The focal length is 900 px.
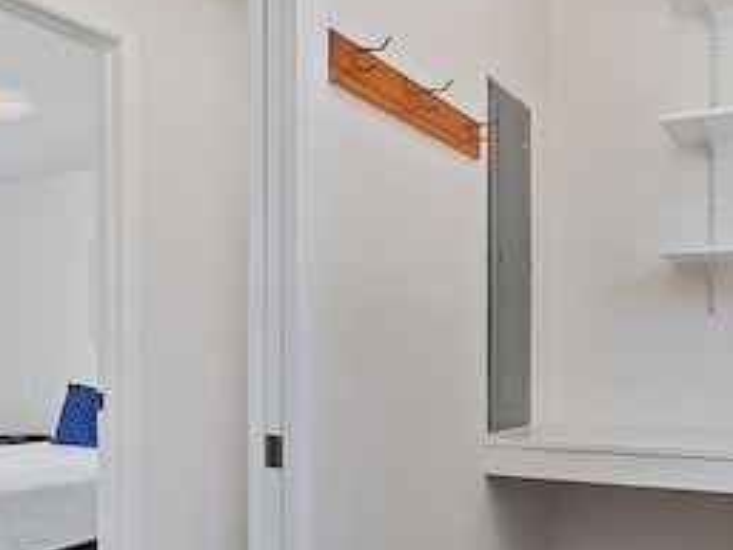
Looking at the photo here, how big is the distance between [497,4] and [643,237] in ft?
2.92

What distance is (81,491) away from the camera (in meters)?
4.17

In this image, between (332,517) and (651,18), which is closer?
(332,517)

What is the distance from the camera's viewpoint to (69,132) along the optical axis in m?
5.45

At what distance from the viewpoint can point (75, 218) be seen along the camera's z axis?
649 centimetres

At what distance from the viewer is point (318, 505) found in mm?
1680

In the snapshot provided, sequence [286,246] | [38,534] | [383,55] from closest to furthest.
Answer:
[286,246] → [383,55] → [38,534]

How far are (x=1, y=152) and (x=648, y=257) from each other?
437 cm

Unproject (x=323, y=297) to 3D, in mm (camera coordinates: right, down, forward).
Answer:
(-88, 47, 1736)

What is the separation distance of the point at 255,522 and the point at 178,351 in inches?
60.0

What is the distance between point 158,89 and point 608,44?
1.50 meters

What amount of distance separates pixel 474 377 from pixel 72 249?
4698 millimetres

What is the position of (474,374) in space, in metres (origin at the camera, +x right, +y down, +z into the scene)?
(0.28, 0.27, 2.47)

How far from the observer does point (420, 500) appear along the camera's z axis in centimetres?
212

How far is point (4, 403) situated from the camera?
6.65 meters

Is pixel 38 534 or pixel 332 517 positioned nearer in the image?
pixel 332 517

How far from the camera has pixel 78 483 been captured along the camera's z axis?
4.16m

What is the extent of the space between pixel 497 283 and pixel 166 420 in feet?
4.00

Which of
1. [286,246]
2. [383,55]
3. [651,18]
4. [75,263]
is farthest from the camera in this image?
[75,263]

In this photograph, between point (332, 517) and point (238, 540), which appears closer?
point (332, 517)

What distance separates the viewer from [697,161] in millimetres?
2986

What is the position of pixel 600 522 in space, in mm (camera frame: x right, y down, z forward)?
(750, 818, 3022)

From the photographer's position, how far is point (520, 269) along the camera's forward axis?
9.44 feet
